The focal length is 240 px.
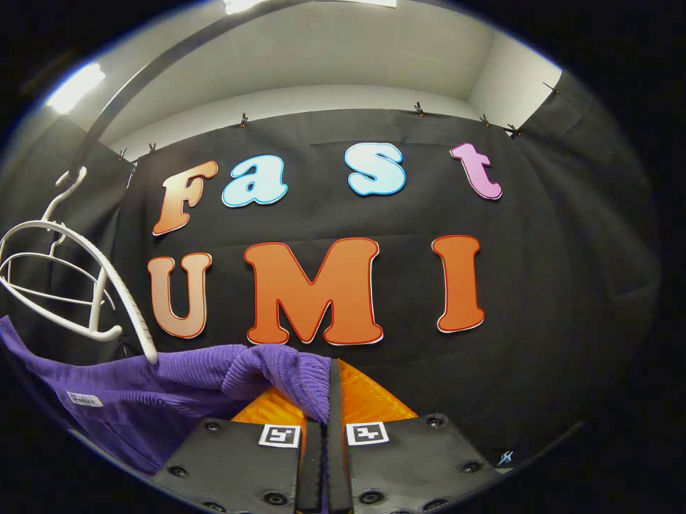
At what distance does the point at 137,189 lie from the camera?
76.0 centimetres

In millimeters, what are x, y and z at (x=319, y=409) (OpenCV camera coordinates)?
(-8, 75, 78)

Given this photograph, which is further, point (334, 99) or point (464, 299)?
point (334, 99)

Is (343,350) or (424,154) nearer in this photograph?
(343,350)

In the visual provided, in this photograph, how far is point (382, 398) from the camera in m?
0.090

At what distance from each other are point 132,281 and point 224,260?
1.676ft

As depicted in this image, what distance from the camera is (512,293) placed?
0.586m

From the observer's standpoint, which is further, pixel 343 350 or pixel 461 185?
pixel 461 185

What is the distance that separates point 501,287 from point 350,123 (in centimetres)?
87.1

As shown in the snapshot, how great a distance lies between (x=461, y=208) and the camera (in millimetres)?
660

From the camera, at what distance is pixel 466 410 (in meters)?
0.487

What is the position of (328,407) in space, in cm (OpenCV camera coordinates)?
(-0.4, 7.5, 8.1)

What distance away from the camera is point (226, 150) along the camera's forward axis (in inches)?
30.87

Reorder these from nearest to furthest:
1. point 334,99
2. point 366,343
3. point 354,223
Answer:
1. point 366,343
2. point 354,223
3. point 334,99

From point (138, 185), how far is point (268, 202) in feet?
2.734

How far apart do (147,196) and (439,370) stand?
4.543 ft

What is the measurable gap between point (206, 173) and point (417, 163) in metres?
0.807

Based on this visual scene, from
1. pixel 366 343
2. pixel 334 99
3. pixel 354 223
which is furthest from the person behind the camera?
pixel 334 99

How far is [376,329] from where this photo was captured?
57.8cm

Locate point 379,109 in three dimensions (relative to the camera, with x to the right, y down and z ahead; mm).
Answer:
(186, -746, 820)

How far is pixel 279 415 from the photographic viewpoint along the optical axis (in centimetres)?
7.6

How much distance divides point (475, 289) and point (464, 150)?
0.617 meters

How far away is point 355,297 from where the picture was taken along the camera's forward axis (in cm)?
60.3
